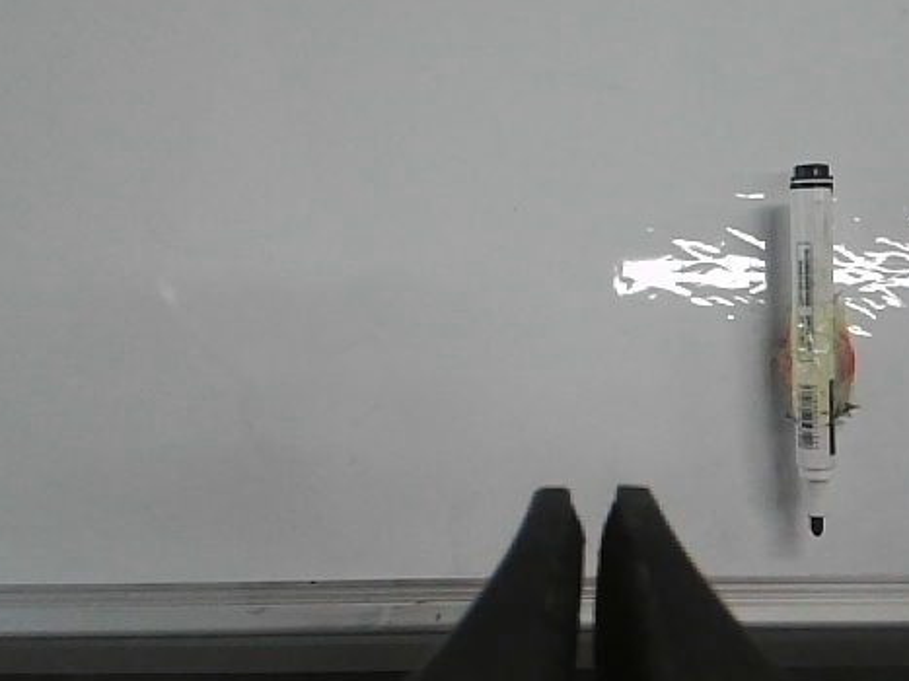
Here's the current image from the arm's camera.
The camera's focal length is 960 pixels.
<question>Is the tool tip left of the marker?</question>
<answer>Yes.</answer>
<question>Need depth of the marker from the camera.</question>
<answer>It's roughly 0.35 metres from the lens.</answer>
